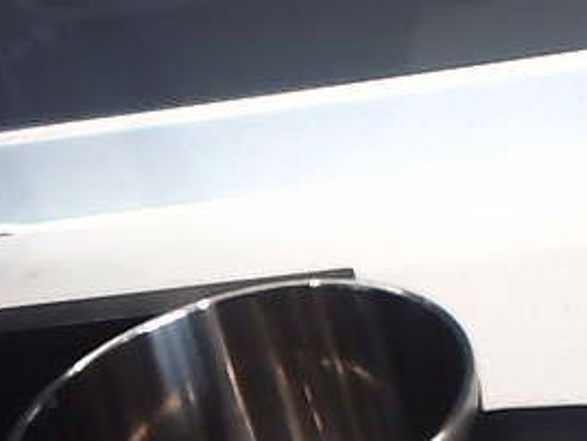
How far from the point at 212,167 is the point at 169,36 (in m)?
0.074

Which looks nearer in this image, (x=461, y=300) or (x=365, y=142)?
(x=461, y=300)

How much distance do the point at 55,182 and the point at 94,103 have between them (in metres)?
0.050

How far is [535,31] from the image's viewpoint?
1.723ft

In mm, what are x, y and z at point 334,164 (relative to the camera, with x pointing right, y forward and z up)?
(23, 556, 31)

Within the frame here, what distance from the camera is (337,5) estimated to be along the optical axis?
0.541 meters

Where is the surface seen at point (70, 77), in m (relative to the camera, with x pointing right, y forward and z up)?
(-0.122, 0.587, 0.079)

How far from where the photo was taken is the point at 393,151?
54.5 centimetres

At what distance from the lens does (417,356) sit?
0.193 metres

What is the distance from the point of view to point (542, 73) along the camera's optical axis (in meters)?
0.513

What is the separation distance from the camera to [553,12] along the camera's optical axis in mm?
519

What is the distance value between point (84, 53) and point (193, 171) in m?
0.087

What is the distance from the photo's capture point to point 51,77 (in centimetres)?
58.9

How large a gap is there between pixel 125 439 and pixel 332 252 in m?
0.292

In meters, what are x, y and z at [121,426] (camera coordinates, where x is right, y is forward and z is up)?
(-0.033, 0.202, -0.041)

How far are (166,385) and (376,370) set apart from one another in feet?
0.140

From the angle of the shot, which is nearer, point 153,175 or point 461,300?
point 461,300

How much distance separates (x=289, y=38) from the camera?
1.817ft

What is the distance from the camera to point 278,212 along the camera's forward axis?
0.546 m

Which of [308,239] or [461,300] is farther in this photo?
[308,239]

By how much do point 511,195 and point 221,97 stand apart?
6.96 inches
